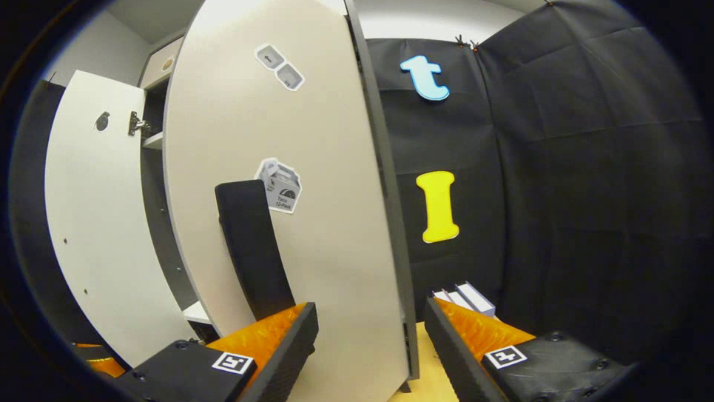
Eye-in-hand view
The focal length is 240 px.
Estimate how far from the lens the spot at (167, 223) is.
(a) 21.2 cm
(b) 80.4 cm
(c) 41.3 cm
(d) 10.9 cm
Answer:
c
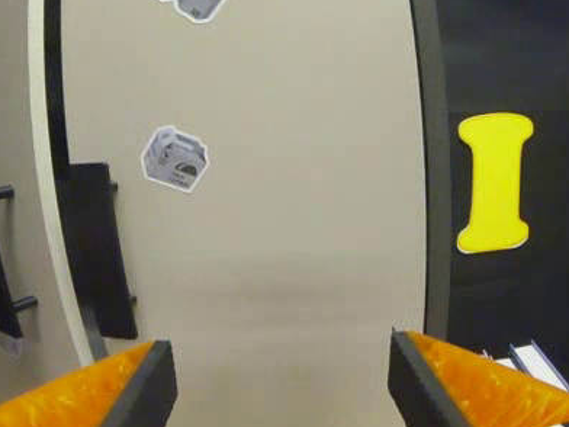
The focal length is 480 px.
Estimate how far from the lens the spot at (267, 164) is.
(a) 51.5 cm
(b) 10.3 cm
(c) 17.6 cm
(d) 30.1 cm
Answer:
d
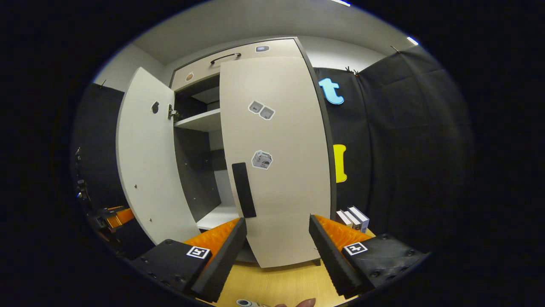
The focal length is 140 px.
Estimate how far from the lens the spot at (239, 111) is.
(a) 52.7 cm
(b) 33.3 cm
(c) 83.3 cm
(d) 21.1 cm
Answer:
b
